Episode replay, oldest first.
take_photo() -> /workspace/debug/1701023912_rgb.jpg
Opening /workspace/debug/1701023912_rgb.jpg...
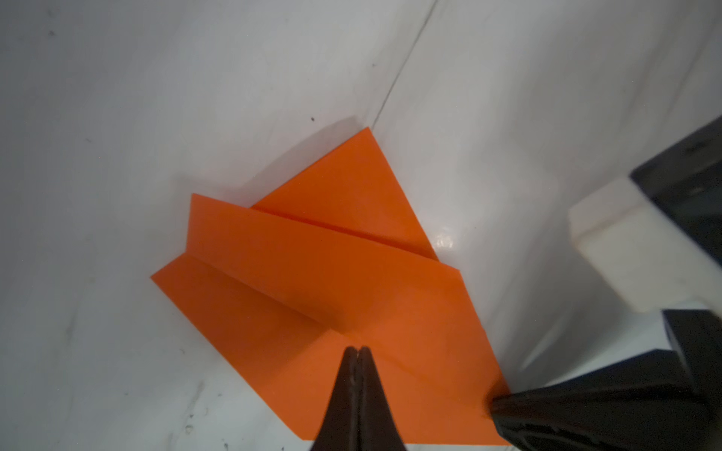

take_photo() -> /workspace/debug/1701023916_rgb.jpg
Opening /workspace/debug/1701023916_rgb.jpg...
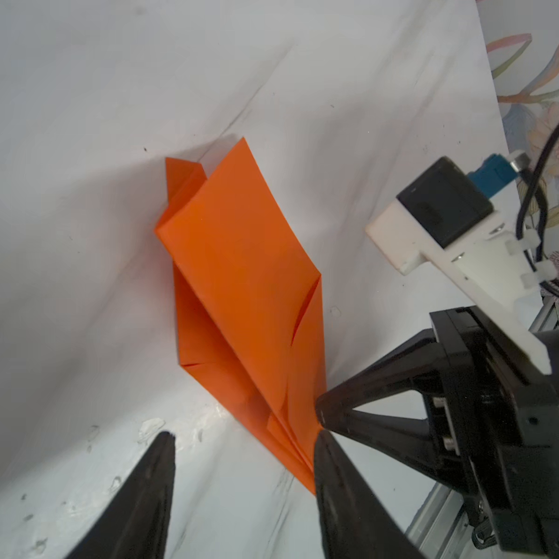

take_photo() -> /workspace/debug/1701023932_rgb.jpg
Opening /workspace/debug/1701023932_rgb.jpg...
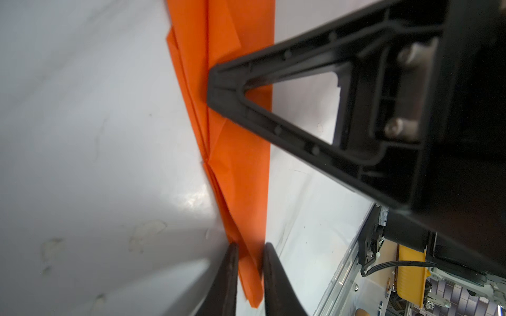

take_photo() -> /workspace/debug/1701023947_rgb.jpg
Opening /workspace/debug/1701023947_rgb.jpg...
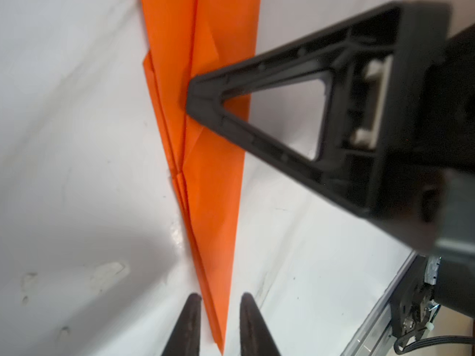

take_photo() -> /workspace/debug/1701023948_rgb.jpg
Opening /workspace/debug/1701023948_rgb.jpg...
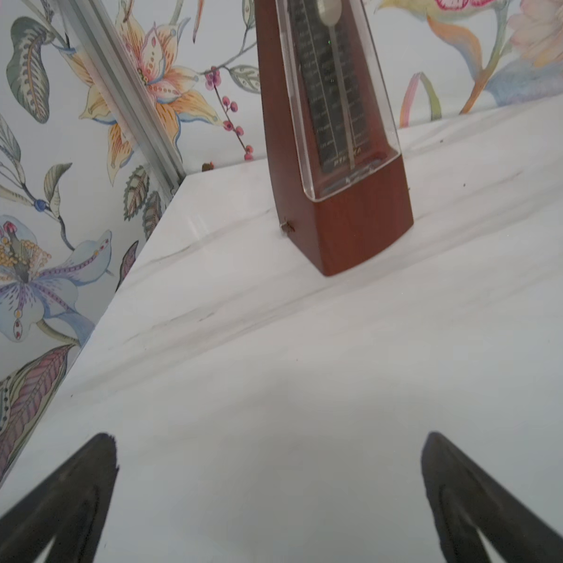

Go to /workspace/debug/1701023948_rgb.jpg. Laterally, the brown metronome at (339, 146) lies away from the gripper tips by 2.1in right.
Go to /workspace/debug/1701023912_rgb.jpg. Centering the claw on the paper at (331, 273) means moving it 0.4in left and 0.8in up.
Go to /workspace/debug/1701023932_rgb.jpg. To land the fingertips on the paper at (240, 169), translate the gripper 0.2in left, 1.6in up and 0.7in forward.
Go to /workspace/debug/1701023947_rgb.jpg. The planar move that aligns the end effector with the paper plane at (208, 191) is 0.2in left and 1.0in up.
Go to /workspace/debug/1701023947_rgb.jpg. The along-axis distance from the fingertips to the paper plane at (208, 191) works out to 1.6in.
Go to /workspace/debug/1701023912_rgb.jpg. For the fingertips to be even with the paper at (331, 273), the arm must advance 1.0in.
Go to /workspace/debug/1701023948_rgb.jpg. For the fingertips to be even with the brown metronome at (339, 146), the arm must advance 6.9in.
